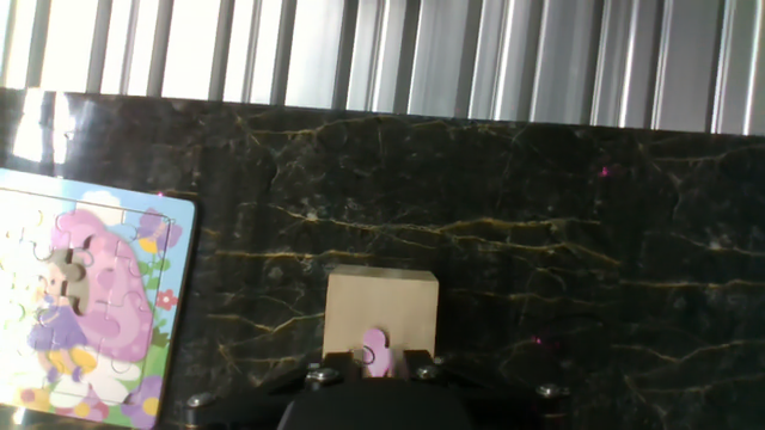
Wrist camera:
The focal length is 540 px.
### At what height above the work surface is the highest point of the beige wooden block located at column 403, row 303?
6.1cm

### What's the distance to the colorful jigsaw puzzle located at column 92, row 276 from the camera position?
34.4cm

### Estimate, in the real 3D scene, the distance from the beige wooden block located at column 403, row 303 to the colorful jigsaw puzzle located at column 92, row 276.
20.4cm

